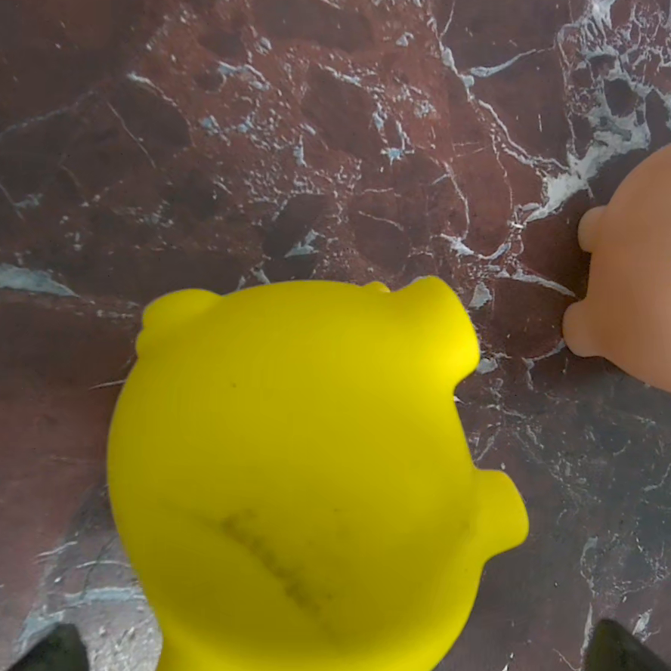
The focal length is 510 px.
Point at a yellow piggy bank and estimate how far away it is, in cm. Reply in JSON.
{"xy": [295, 484], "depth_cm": 11.2}
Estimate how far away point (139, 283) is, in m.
0.184
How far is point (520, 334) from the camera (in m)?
0.258
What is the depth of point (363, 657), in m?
0.111
